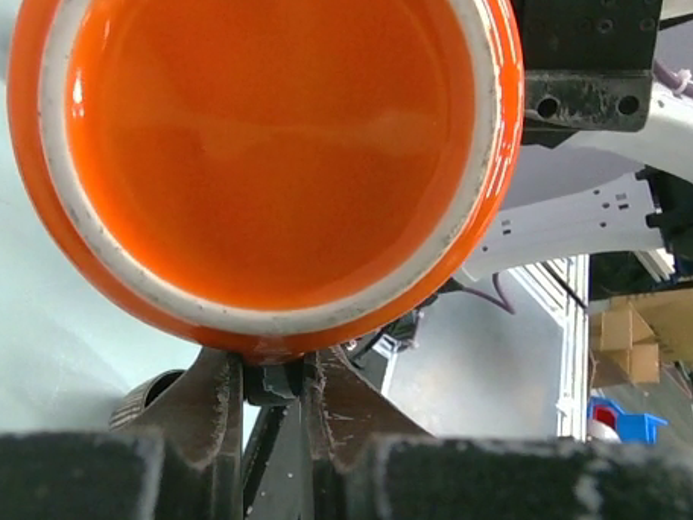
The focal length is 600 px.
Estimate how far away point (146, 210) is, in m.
0.10
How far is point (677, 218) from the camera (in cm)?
50.5
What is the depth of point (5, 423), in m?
0.45
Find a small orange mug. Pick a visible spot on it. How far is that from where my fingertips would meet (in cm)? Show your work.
Where the fingertips would meet: at (277, 324), depth ~ 14.9 cm
Small orange mug: at (268, 75), depth ~ 10.0 cm
Forward = object depth - fingertip depth = 10.0 - 14.9 = -4.9 cm
Right of the fingertips ~ -0.1 cm
Down from the fingertips ~ -4.8 cm
Total distance = sqrt(forward**2 + right**2 + down**2) = sqrt((-4.9)**2 + (-0.1)**2 + (-4.8)**2) = 6.9 cm
